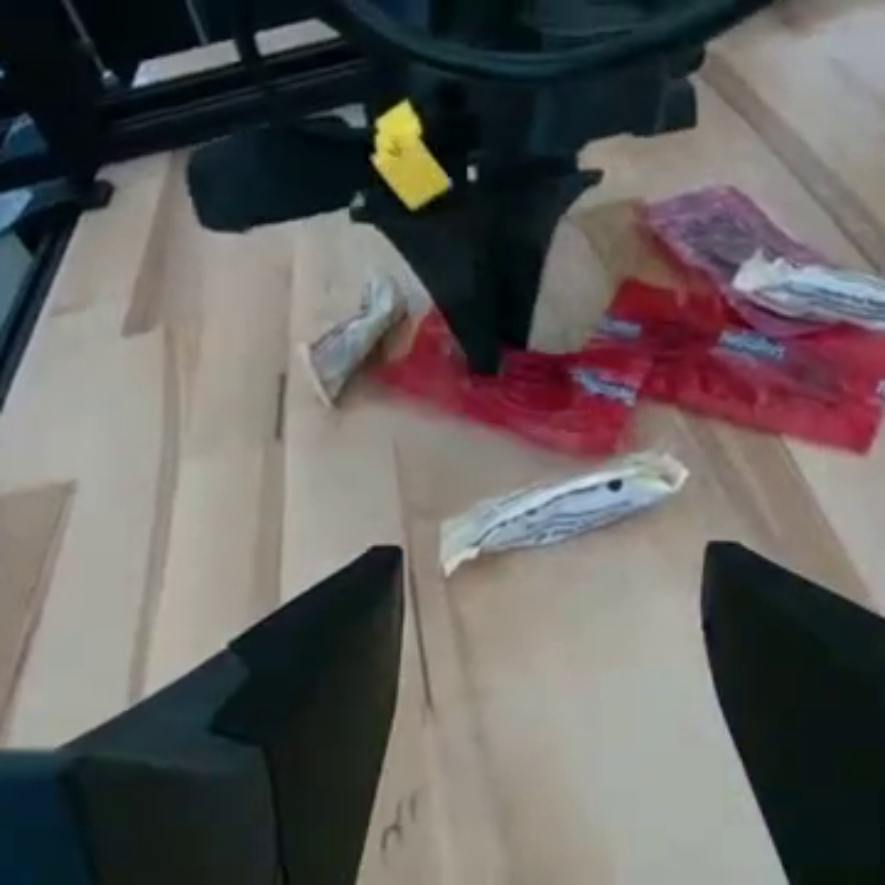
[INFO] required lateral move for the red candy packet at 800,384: right
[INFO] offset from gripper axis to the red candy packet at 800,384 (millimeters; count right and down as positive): [102, 24]
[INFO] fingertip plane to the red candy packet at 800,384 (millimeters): 177
